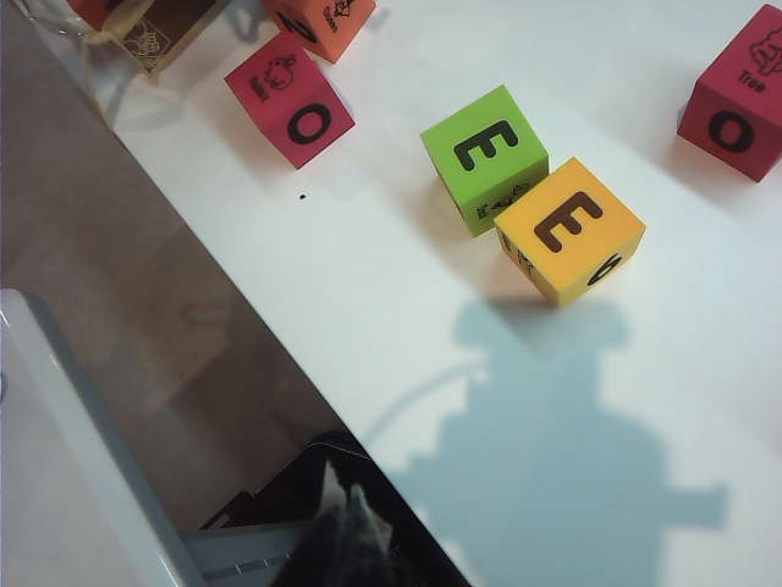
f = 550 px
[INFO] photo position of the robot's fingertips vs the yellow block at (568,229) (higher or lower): Lower.
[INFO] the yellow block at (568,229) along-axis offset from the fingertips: 18.2 cm.
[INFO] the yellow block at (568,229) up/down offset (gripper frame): Down 3.2 cm.
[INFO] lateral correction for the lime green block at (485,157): Right 5.0 cm.
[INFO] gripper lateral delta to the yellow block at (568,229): Right 8.7 cm.
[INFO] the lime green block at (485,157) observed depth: 28.7 cm.
